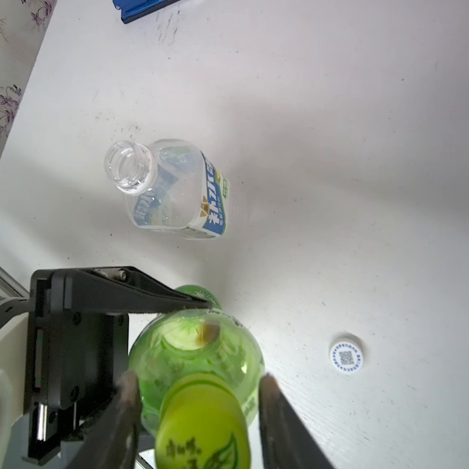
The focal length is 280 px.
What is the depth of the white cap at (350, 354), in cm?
26.2
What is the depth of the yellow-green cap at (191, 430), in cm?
7.6
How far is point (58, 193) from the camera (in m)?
0.472
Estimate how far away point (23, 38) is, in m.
0.581
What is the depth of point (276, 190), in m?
0.324
